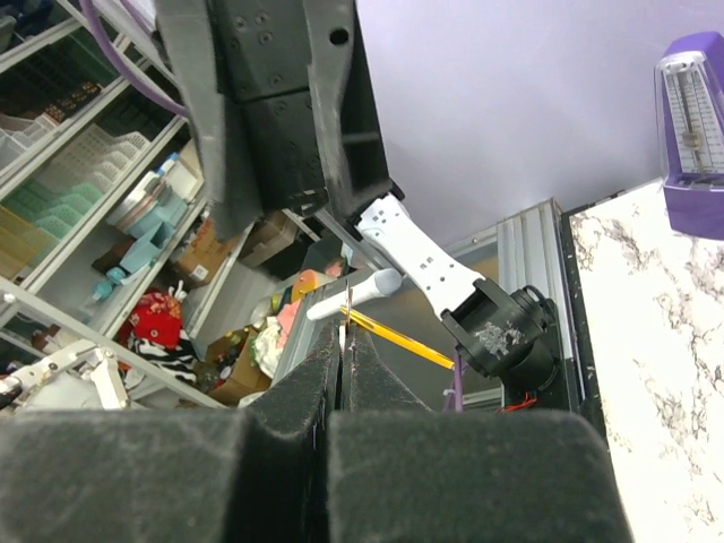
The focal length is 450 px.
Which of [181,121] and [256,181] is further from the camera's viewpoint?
[181,121]

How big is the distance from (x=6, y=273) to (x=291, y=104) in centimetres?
192.3

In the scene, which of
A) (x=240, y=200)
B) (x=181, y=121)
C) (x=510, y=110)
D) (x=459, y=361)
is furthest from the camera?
(x=181, y=121)

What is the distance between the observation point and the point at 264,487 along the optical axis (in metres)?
0.045

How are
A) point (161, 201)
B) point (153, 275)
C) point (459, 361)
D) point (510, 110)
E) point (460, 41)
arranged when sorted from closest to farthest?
point (459, 361) < point (460, 41) < point (510, 110) < point (153, 275) < point (161, 201)

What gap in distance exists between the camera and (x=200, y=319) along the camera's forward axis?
2037 millimetres

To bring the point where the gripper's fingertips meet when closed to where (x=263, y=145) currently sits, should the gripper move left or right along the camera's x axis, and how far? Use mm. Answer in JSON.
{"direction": "left", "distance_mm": 38}

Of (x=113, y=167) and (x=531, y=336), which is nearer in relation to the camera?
(x=531, y=336)

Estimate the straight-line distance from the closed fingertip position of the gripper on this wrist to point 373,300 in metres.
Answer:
0.691

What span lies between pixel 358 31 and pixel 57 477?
186 millimetres

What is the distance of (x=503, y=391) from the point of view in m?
0.523

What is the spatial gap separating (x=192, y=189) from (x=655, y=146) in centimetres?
217.1

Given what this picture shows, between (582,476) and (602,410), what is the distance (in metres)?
0.484

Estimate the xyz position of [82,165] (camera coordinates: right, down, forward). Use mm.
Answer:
(-1379, -527, 2141)

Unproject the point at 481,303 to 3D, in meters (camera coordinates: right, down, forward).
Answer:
(0.116, 0.030, 0.444)

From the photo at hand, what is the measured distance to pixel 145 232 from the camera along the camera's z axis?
6.887 feet

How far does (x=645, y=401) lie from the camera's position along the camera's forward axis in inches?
16.52

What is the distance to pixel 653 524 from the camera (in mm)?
359

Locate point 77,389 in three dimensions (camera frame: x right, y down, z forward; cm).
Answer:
(-125.2, 50.4, 191.3)

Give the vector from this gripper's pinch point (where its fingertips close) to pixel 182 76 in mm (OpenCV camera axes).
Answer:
(-63, -94, 17)

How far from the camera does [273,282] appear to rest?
9.730ft

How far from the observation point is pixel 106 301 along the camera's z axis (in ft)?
6.748

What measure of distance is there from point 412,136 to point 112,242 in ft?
7.052

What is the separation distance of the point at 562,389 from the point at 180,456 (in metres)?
0.508

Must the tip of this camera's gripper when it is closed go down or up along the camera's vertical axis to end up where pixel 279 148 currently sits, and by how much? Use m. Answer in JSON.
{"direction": "up", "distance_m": 0.074}

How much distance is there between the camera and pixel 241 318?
2.637 meters

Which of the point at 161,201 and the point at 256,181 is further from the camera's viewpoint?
the point at 161,201
